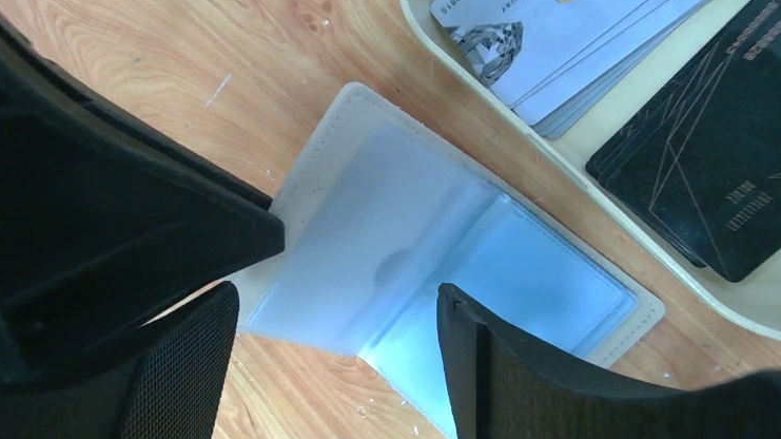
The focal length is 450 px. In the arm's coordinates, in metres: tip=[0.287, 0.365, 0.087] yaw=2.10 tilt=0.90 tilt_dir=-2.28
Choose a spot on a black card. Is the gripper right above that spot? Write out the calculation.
Black card: at (708, 169)
Spot straight below the gripper: (371, 282)
Gap right in the image ≈ 0.113 m
Gap up in the image ≈ 0.041 m
Image right, in the arm's axes = (cos(yaw), sin(yaw)) = (cos(2.10), sin(2.10)) = (-0.505, 0.863)
Image up, in the arm's axes = (-sin(yaw), cos(yaw)) = (-0.863, -0.505)
Move = gap right × image right + gap up × image up = 0.113 × (-0.505, 0.863) + 0.041 × (-0.863, -0.505) = (-0.092, 0.077) m
Goal = tip + move = (0.287, 0.365) + (-0.092, 0.077) = (0.195, 0.442) m
Distance to move = √((-0.092)² + 0.077²) = 0.120 m
Lined up (within 0.02 m)? 0.120 ≥ 0.02, so no
